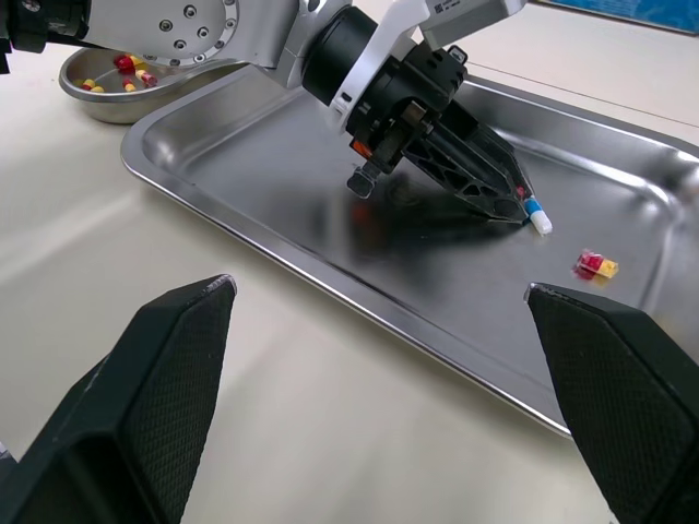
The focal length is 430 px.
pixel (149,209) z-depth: 25cm
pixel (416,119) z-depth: 20cm
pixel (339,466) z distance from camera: 16cm
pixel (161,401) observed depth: 6cm
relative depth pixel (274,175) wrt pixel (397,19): 9cm
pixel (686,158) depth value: 25cm
